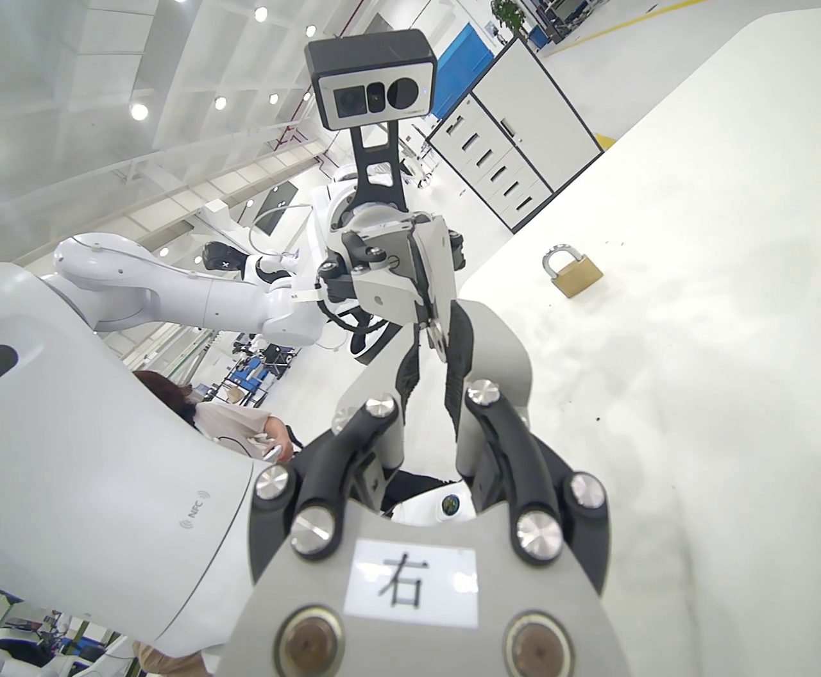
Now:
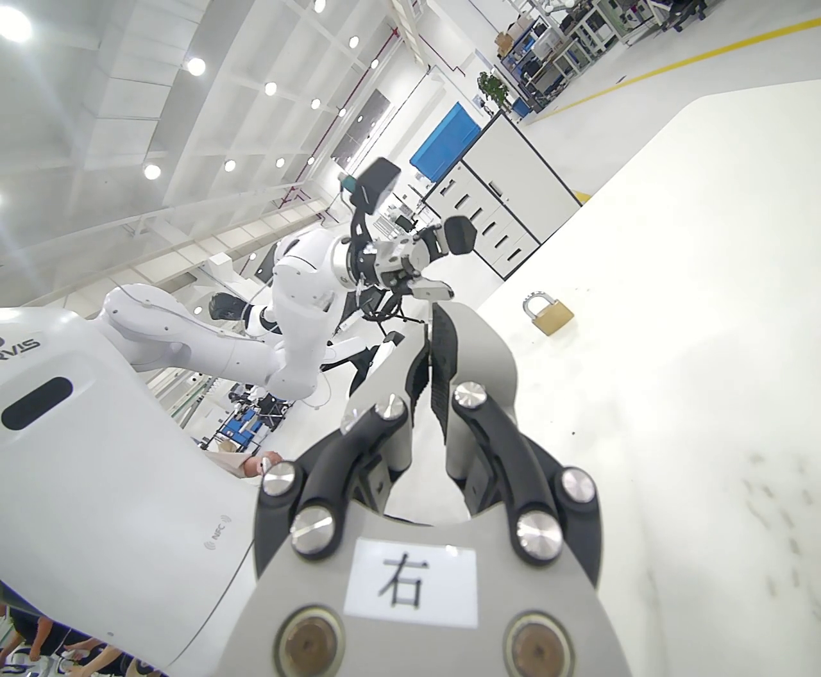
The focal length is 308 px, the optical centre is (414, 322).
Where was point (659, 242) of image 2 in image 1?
[716, 187]
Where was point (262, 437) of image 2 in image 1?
[269, 384]
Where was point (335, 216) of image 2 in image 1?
[334, 159]
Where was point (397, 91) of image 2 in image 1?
[401, 15]
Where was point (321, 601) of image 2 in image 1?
on the gripper
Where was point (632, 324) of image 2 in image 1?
[679, 288]
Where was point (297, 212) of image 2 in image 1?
[293, 155]
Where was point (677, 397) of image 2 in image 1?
[738, 386]
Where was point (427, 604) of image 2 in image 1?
on the gripper
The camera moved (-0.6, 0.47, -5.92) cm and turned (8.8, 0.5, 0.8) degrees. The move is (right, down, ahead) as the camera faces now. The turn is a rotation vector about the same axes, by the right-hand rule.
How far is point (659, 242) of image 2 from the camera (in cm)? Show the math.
Match in image 1: (716, 187)
Lens distortion: too large to triangulate
Depth by eye ≈ 34.8 cm
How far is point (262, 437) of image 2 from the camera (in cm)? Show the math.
Match in image 1: (269, 384)
Lens distortion: small
With the camera's turn undone = (269, 384) rotated by (-8.8, -0.5, -0.8) degrees = (260, 438)
Parallax in x = 260 − 262 = -2 px, too small to triangulate
Depth by eye ≈ 529.7 cm
